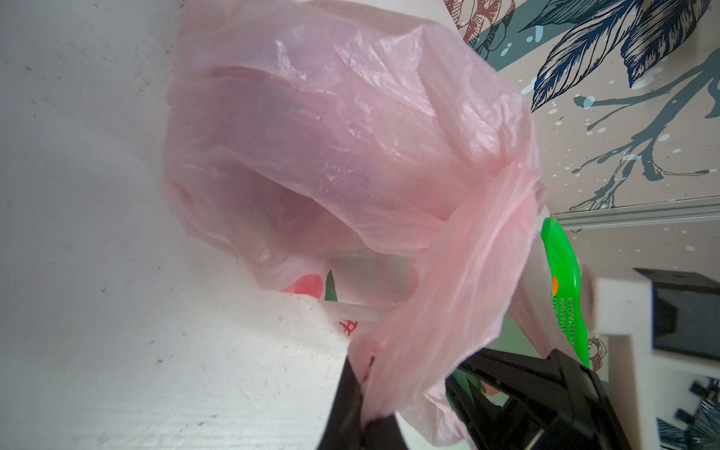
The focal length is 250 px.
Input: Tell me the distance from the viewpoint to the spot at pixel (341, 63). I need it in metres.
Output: Approximately 0.109 m
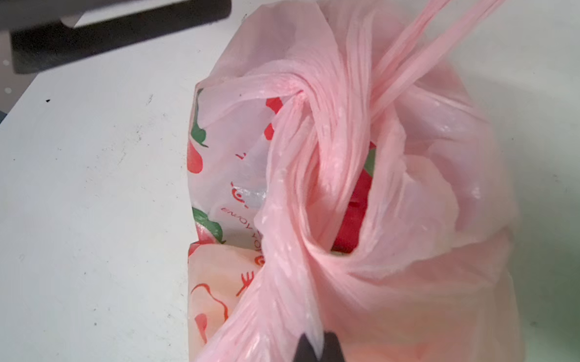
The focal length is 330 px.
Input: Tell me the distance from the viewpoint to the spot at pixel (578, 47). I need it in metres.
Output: Approximately 0.242 m
